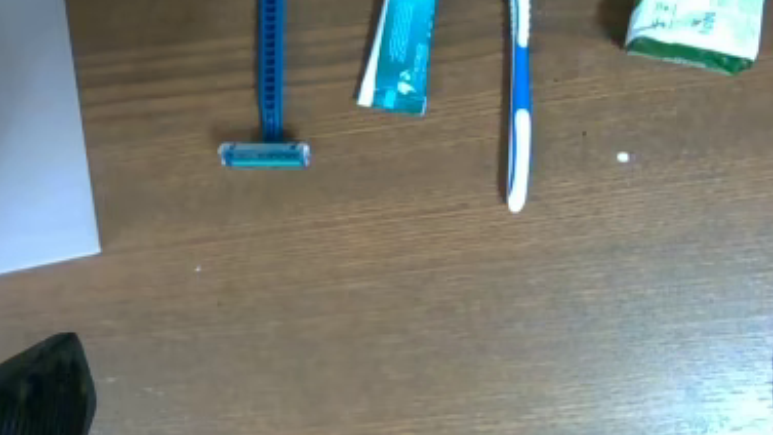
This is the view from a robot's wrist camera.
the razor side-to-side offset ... 7.3 centimetres to the left
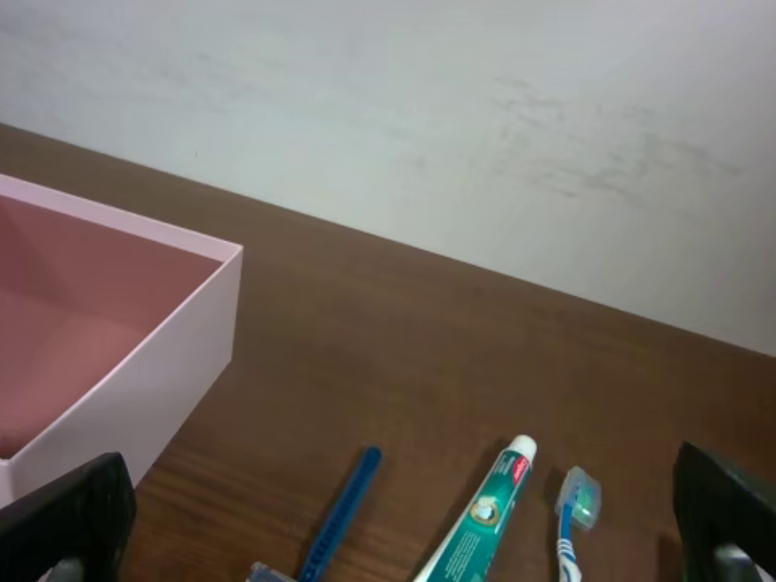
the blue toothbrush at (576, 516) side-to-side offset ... 11.6 centimetres to the right
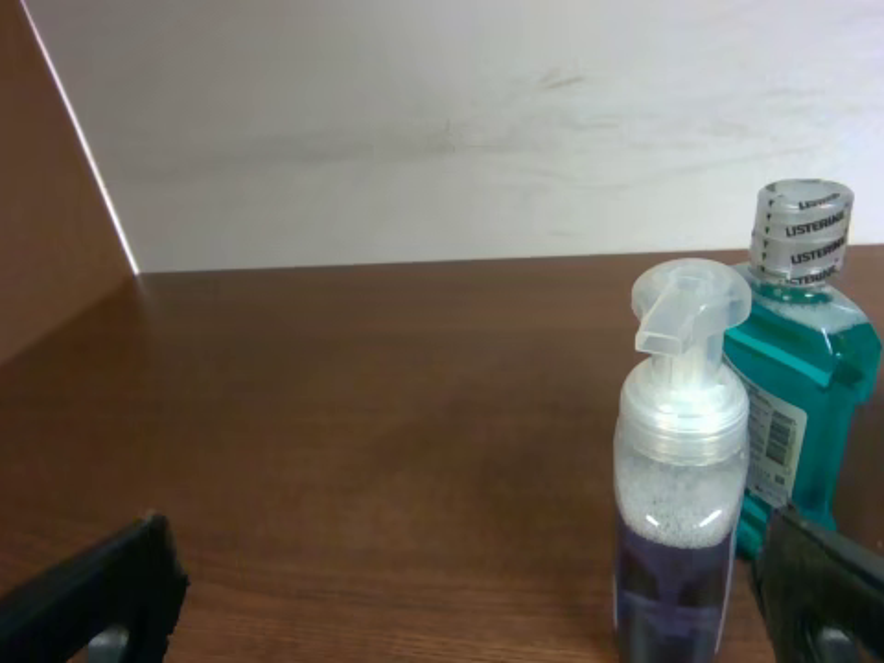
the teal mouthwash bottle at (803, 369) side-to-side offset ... 12.8 centimetres to the right
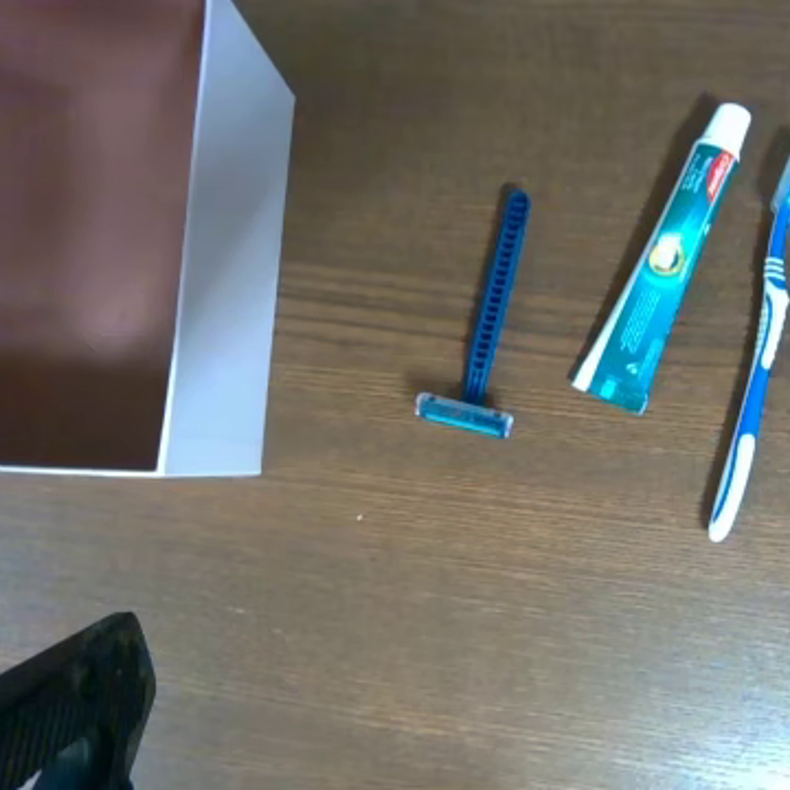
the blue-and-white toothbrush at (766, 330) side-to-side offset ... 12.4 centimetres to the right
